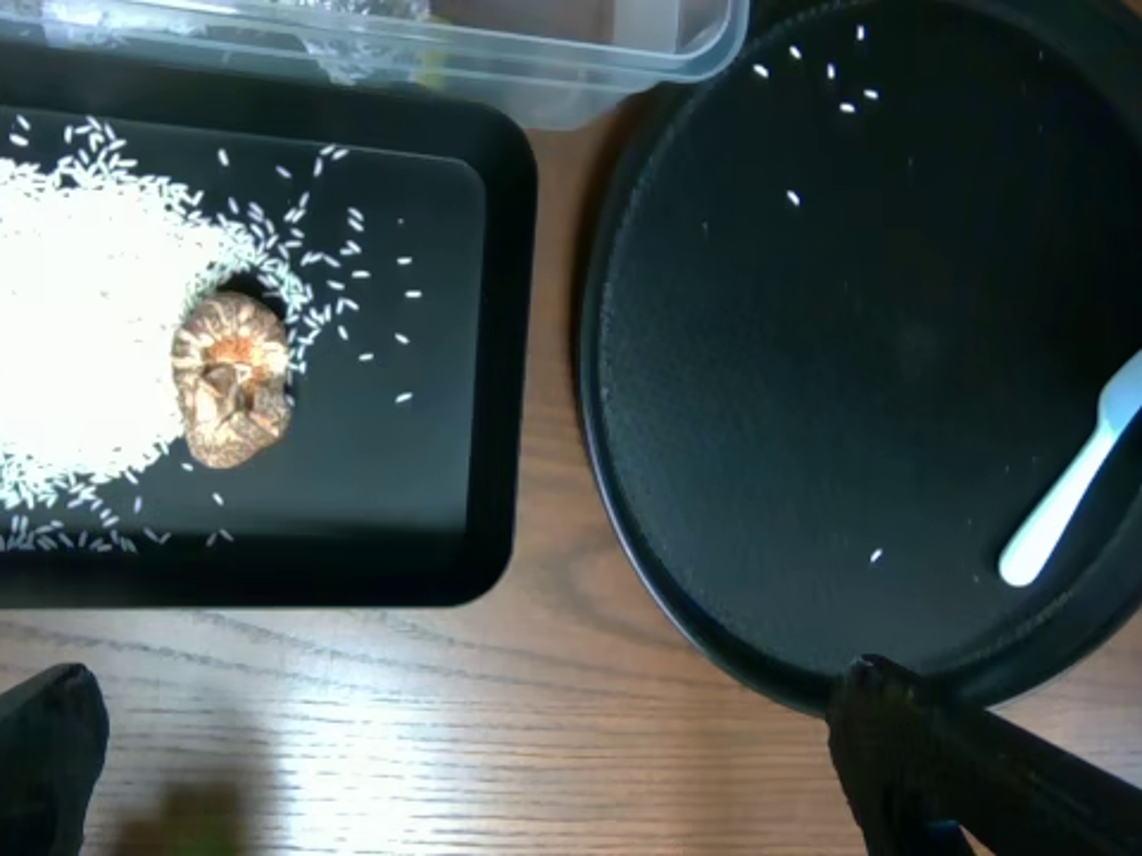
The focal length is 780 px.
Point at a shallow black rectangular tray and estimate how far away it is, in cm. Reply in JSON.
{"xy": [372, 521], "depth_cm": 32.4}
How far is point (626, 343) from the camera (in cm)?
33.8
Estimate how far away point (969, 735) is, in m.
0.072
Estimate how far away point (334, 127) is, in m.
0.297
